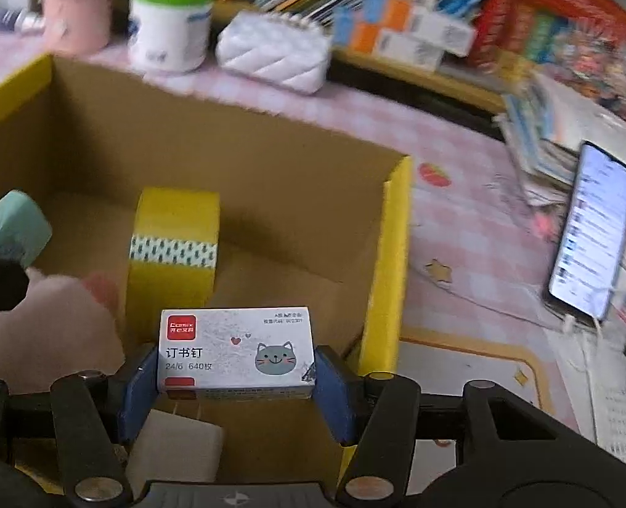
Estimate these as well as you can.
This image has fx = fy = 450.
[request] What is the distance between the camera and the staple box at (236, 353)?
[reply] Around 13.8 cm.
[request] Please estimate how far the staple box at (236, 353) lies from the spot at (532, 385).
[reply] ~29.5 cm
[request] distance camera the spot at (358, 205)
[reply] Estimated at 29.1 cm.
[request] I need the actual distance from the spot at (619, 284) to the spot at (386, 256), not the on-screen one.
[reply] Close to 32.6 cm.
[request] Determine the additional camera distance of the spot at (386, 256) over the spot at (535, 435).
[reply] It's 14.5 cm deeper.
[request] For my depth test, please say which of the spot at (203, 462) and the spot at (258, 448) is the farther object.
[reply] I'd go with the spot at (258, 448).
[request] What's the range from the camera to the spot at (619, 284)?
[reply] Roughly 38.9 cm.
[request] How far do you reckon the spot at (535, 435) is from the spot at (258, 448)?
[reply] Close to 20.2 cm.
